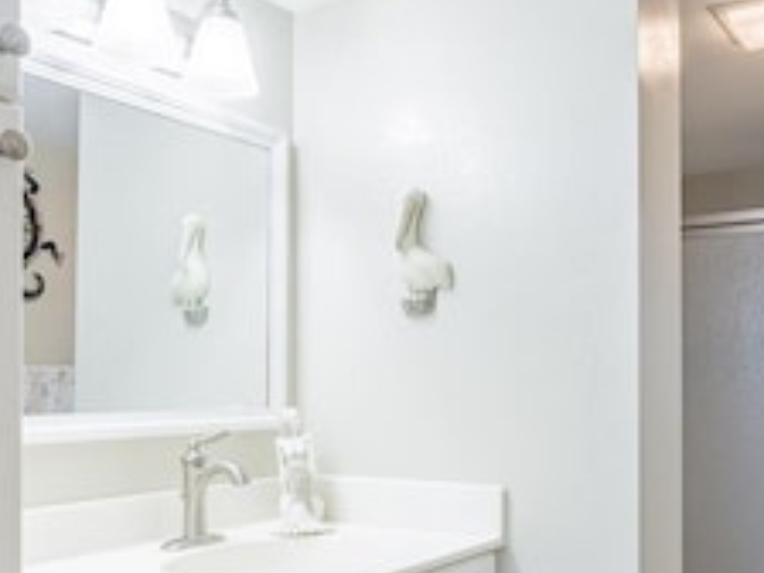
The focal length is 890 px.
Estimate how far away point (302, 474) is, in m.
2.105
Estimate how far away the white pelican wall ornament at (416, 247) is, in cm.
207.0
